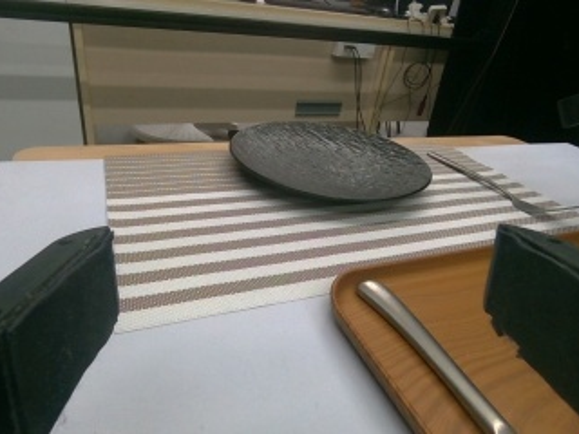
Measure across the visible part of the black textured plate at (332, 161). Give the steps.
True size ≈ 19.8 cm
Edges: (230, 145), (430, 178)
Apparent size = √((430 - 230)² + (178 - 145)²) = 203 px
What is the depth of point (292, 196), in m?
0.364
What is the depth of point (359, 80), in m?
1.614
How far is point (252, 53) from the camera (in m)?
1.419
